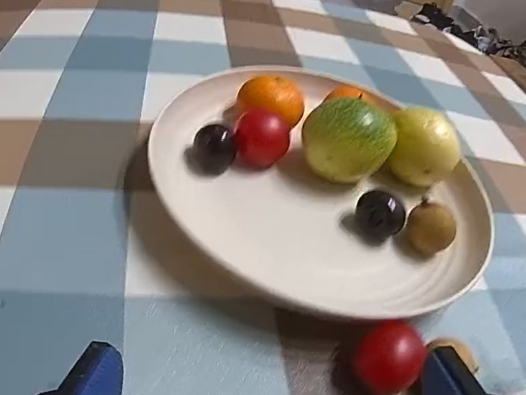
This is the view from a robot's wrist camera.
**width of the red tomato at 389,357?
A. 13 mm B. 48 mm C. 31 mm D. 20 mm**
C. 31 mm

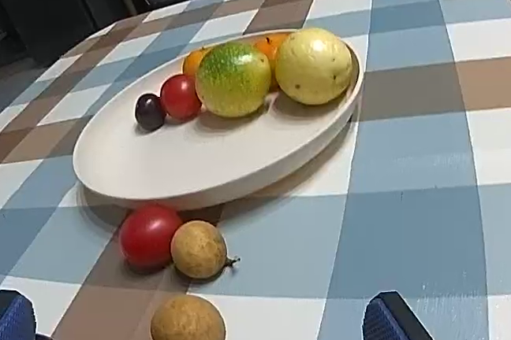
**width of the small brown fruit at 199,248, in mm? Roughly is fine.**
23 mm

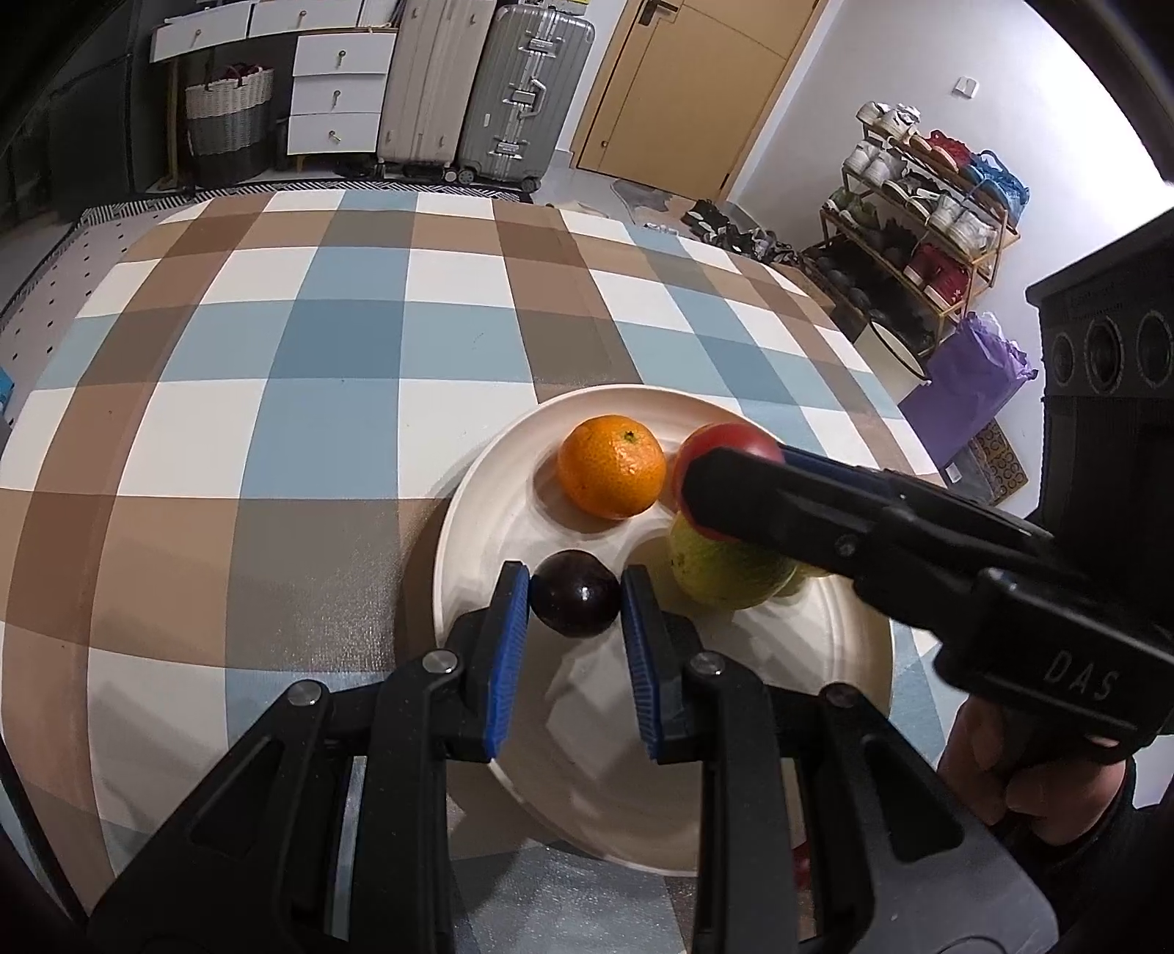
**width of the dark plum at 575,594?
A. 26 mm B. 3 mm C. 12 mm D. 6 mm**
A. 26 mm

